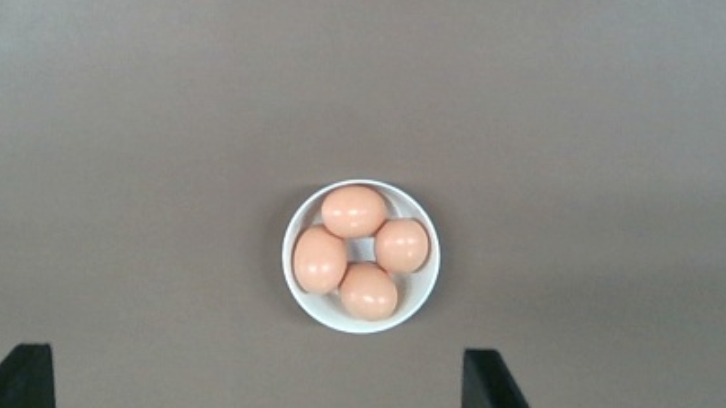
* **remaining stroke from fingertips to the topmost egg @ (354,211):** 35 cm.
* **distance from camera to the white bowl @ (324,306):** 54 cm.
* **fingers to the orange-brown egg @ (367,292) forward along the approach axis:** 35 cm.
* **the topmost egg @ (354,211) side-to-side offset from the fingertips:** 5 cm to the right.
* **the orange-brown egg @ (367,292) offset from gripper (L/R):** 6 cm to the right.
* **the white bowl @ (324,306) left or right of hand:** Right.
